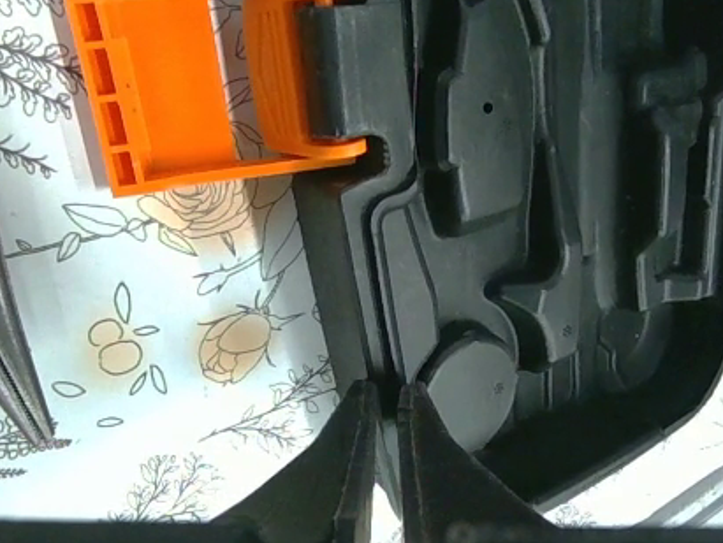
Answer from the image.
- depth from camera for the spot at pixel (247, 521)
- 7.5 cm.
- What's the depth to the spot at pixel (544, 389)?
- That's 20.9 cm.
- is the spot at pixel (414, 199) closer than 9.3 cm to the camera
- No
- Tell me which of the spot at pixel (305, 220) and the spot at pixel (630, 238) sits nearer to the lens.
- It looks like the spot at pixel (305, 220) is nearer.
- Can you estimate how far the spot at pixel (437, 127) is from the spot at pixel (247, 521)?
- They're about 10.2 cm apart.
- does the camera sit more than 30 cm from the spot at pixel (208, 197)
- No
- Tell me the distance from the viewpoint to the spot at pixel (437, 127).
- The camera is 15.3 cm from the spot at pixel (437, 127).
